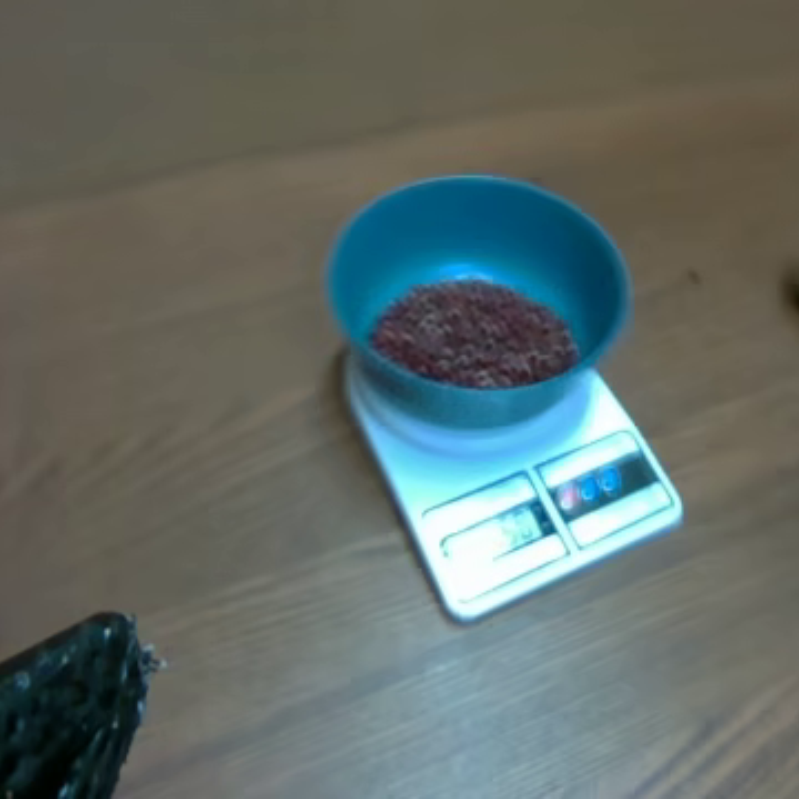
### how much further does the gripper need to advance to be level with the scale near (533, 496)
~28.1 cm.

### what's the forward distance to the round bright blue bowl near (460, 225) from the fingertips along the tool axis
~40.0 cm.

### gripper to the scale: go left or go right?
Right.

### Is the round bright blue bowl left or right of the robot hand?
Left.

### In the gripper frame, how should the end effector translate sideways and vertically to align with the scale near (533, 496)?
2.2 cm right / 16.1 cm down.

